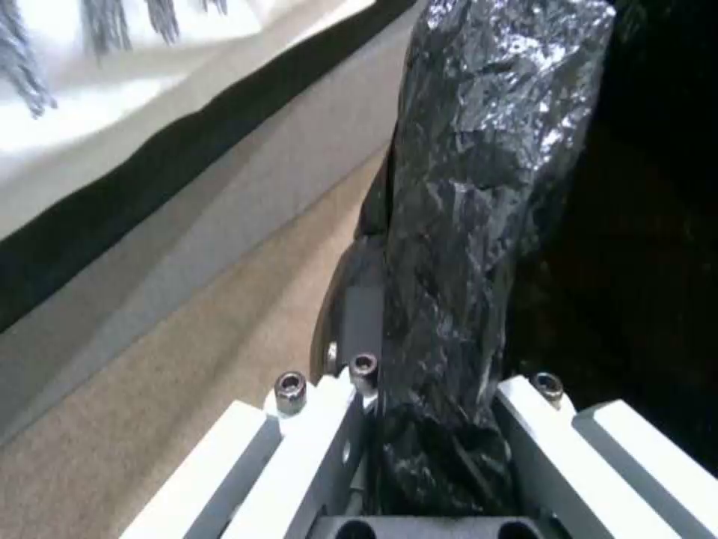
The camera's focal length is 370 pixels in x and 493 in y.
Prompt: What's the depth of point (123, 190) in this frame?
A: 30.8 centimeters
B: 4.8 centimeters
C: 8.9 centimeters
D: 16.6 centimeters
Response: A

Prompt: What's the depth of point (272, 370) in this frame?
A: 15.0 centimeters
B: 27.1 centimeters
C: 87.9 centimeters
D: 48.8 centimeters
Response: D

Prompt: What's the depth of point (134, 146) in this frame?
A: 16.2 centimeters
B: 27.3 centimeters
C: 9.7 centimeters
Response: B

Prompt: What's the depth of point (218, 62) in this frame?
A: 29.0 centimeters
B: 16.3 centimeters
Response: A

